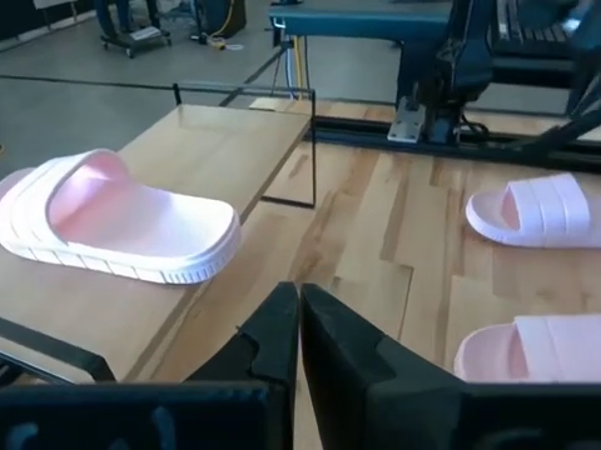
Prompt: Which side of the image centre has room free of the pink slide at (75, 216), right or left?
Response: Right.

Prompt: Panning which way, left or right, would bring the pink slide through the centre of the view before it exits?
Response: Left.

